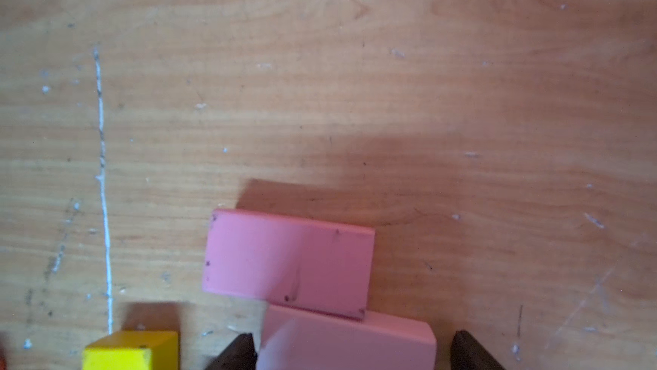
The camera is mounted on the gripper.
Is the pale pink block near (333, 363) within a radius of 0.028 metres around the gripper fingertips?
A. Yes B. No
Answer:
A. Yes
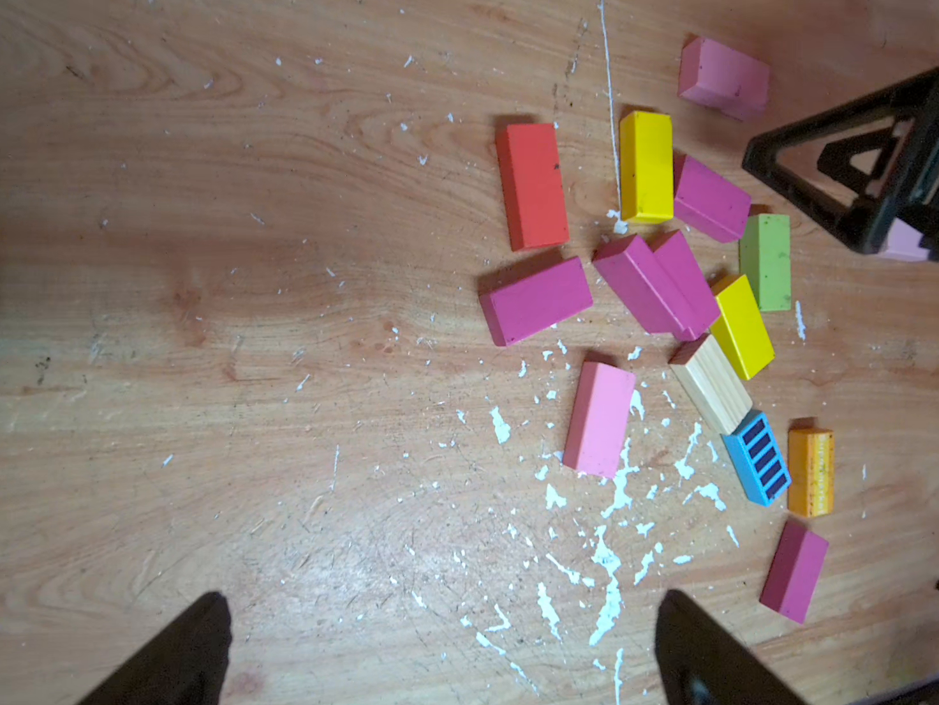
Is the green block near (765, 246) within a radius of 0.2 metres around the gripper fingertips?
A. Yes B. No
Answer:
B. No
